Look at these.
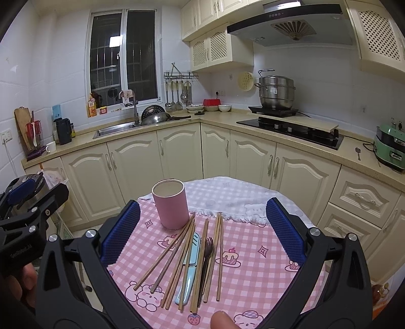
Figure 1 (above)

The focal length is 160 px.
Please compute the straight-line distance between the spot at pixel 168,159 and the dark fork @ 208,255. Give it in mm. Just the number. 1171
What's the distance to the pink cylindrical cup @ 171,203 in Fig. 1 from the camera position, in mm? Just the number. 341
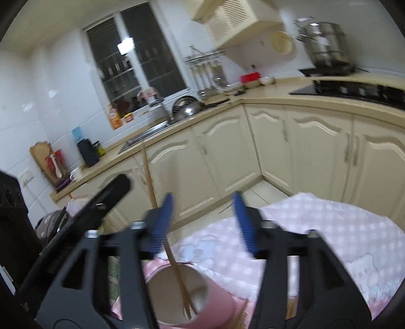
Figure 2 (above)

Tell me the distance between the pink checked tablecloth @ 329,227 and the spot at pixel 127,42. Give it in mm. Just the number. 1956
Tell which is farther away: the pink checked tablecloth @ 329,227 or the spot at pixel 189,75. spot at pixel 189,75
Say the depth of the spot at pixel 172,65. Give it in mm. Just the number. 1441
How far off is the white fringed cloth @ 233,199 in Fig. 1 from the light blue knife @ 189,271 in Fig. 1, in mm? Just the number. 269
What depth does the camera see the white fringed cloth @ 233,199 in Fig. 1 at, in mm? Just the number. 474
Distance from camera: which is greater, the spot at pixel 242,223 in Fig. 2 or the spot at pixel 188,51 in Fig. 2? spot at pixel 188,51 in Fig. 2
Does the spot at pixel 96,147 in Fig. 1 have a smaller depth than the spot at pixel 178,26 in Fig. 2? Yes
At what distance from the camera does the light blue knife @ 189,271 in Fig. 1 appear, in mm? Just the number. 254
